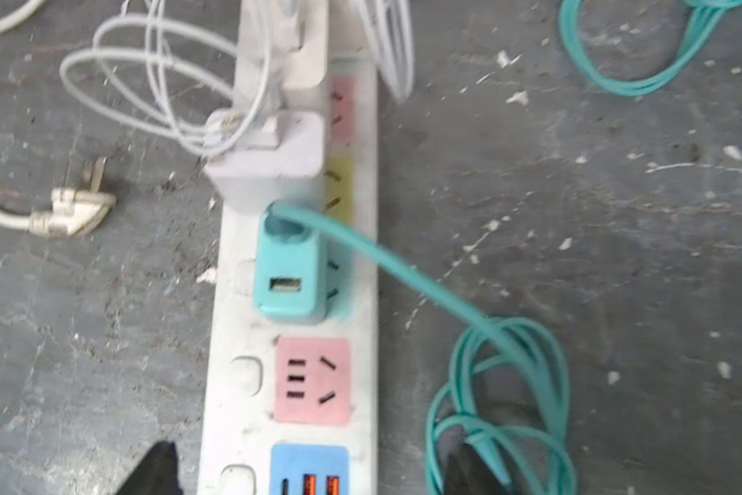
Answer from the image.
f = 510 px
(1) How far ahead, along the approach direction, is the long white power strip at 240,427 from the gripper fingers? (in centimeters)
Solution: 9.2 cm
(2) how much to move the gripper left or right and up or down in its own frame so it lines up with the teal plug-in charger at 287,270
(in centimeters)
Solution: 0.8 cm left / 3.3 cm down
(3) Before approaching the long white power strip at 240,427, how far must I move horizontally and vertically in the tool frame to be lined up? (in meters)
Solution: 0.030 m left / 0.108 m down
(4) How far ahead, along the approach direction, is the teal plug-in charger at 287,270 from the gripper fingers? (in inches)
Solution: 3.9 in
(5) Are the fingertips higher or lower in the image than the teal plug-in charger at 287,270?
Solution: lower
